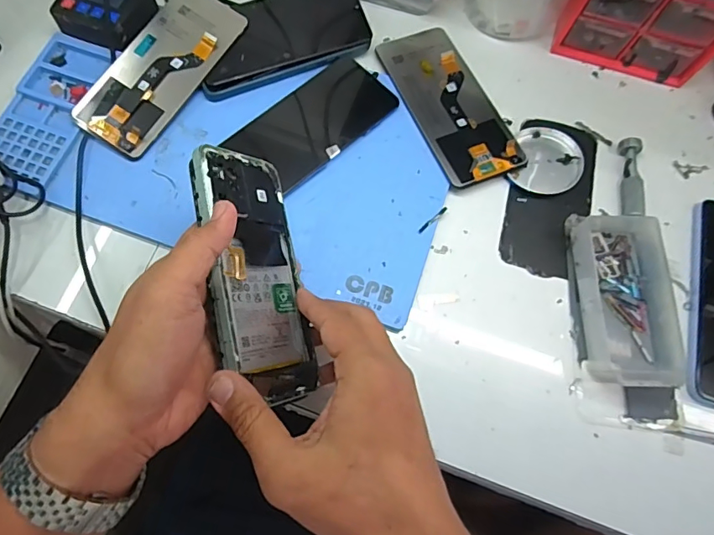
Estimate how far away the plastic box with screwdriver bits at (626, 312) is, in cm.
36.7
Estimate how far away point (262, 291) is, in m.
0.31
